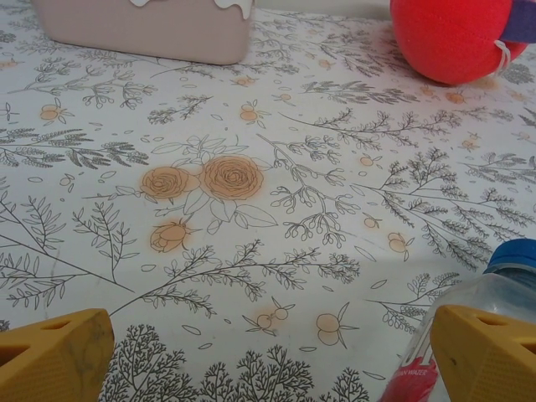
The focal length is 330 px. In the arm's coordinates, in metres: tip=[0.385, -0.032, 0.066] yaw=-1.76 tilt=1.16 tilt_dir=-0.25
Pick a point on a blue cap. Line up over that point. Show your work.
Blue cap: at (515, 252)
Spot straight below the gripper: (253, 375)
Error right in the image ≈ 0.118 m
Error up in the image ≈ 0.046 m
Image right, in the arm's axes = (cos(yaw), sin(yaw)) = (cos(-1.76), sin(-1.76)) = (-0.188, -0.982)
Image up, in the arm's axes = (-sin(yaw), cos(yaw)) = (0.982, -0.188)
Move = error right × image right + error up × image up = 0.118 × (-0.188, -0.982) + 0.046 × (0.982, -0.188) = (0.023, -0.125) m
Goal = tip + move = (0.385, -0.032) + (0.023, -0.125) = (0.408, -0.157) m
Length of the move = √(0.023² + (-0.125)²) = 0.127 m
Lined up already (within 0.02 m)? 0.127 ≥ 0.02, so no
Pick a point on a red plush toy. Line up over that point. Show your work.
Red plush toy: at (457, 38)
Spot straight below the gripper: (253, 375)
Error right in the image ≈ 0.154 m
Error up in the image ≈ 0.234 m
Image right, in the arm's axes = (cos(yaw), sin(yaw)) = (cos(-1.76), sin(-1.76)) = (-0.188, -0.982)
Image up, in the arm's axes = (-sin(yaw), cos(yaw)) = (0.982, -0.188)
Move = error right × image right + error up × image up = 0.154 × (-0.188, -0.982) + 0.234 × (0.982, -0.188) = (0.201, -0.195) m
Goal = tip + move = (0.385, -0.032) + (0.201, -0.195) = (0.586, -0.227) m
Length of the move = √(0.201² + (-0.195)²) = 0.280 m
Lined up already (within 0.02 m)? 0.280 ≥ 0.02, so no
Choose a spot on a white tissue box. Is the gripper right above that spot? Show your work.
White tissue box: at (141, 24)
Spot straight below the gripper: (253, 375)
Error right in the image ≈ -0.099 m
Error up in the image ≈ 0.245 m
Image right, in the arm's axes = (cos(yaw), sin(yaw)) = (cos(-1.76), sin(-1.76)) = (-0.188, -0.982)
Image up, in the arm's axes = (-sin(yaw), cos(yaw)) = (0.982, -0.188)
Move = error right × image right + error up × image up = -0.099 × (-0.188, -0.982) + 0.245 × (0.982, -0.188) = (0.259, 0.051) m
Goal = tip + move = (0.385, -0.032) + (0.259, 0.051) = (0.644, 0.019) m
Length of the move = √(0.259² + 0.051²) = 0.264 m
Lined up (within 0.02 m)? 0.264 ≥ 0.02, so no
